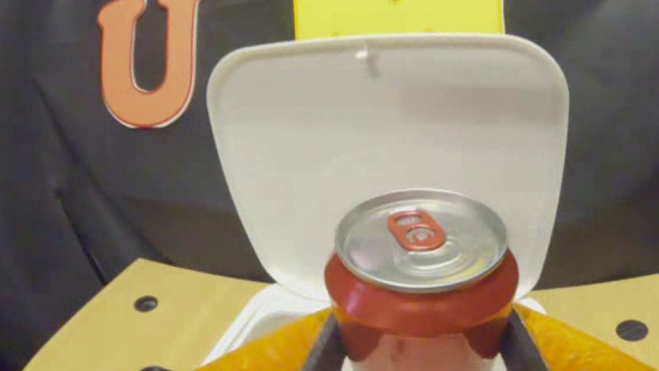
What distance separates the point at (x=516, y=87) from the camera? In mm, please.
151
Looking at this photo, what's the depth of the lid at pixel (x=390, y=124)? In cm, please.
18.4
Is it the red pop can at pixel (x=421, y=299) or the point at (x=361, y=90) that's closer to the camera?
red pop can at pixel (x=421, y=299)
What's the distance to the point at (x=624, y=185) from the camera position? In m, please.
0.415
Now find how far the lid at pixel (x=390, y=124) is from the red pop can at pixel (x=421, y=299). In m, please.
0.114
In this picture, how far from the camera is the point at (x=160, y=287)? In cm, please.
72.5
